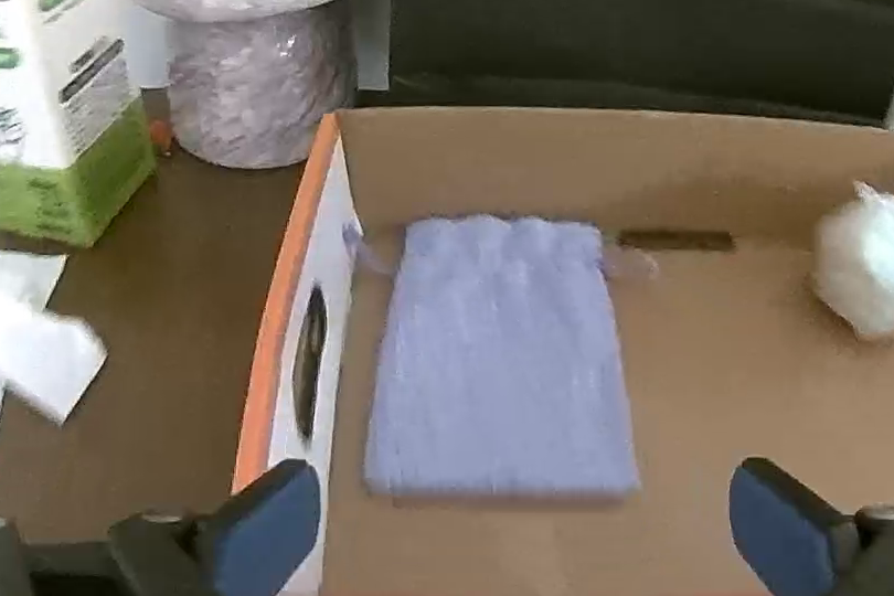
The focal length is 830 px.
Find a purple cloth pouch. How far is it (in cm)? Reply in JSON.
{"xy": [501, 390], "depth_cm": 31.3}
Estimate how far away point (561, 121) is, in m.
0.351
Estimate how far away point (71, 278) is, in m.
0.353
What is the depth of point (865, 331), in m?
0.344
